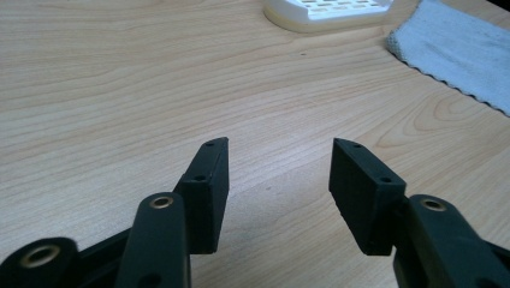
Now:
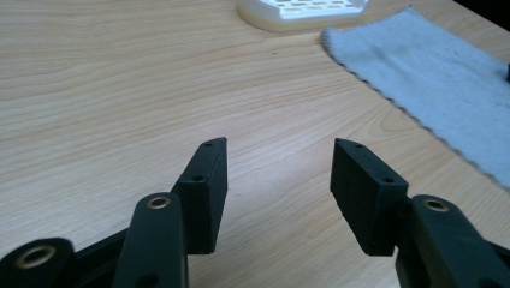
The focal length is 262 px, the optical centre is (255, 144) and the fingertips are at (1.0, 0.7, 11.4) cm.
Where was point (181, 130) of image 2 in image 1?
[219, 130]
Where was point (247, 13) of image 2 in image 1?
[274, 15]
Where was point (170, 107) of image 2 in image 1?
[207, 108]
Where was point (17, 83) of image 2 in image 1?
[66, 86]
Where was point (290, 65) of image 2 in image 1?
[320, 65]
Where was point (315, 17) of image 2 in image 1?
[342, 17]
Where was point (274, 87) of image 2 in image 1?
[306, 87]
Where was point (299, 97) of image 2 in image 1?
[331, 97]
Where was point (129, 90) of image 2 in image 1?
[168, 91]
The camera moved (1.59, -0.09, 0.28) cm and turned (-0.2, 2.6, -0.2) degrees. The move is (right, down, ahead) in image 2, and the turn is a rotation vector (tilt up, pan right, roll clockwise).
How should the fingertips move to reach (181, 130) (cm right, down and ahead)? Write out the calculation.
Same point in image 1: (219, 130)
Lens distortion: small
Without the rotation = (219, 130) rotated by (0.2, -2.6, 0.2) degrees = (207, 129)
Parallax in x = 207 - 181 = 26 px
Pixels from centre = 207 - 255 = -48 px
Depth = (focal length · move right - pixels from centre · move ahead) / parallax = (262 · 1.59 - (-48) · 0.28) / 26 = (416.58 - (-13.44)) / 26 = 430.02 / 26 = 16.5 cm
Right of the camera = (x - centre x) · depth / focal length = (181 - 255) · 16.5 / 262 = -4.7 cm
Down from the camera = (y - centre y) · depth / focal length = (130 - 144) · 16.5 / 262 = -0.9 cm
From the fingertips = (right, down, depth) - fingertips = (-4.7, -0.9, 16.5) - (1.0, 0.7, 11.4) = (-5.7, -1.6, 5.1) cm
Between the fingers? no
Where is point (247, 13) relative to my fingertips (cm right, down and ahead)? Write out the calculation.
Same point in image 1: (274, 15)
Lens distortion: small
Without the rotation = (274, 15) rotated by (0.2, -2.6, 0.2) degrees = (263, 14)
Parallax in x = 263 - 247 = 16 px
Pixels from centre = 263 - 255 = 8 px
Depth = (focal length · move right - pixels from centre · move ahead) / parallax = (262 · 1.59 - 8 · 0.28) / 16 = (416.58 - 2.24) / 16 = 414.34 / 16 = 25.9 cm
Right of the camera = (x - centre x) · depth / focal length = (247 - 255) · 25.9 / 262 = -0.8 cm
Down from the camera = (y - centre y) · depth / focal length = (13 - 144) · 25.9 / 262 = -12.9 cm
From the fingertips = (right, down, depth) - fingertips = (-0.8, -12.9, 25.9) - (1.0, 0.7, 11.4) = (-1.8, -13.6, 14.5) cm
Between the fingers? no
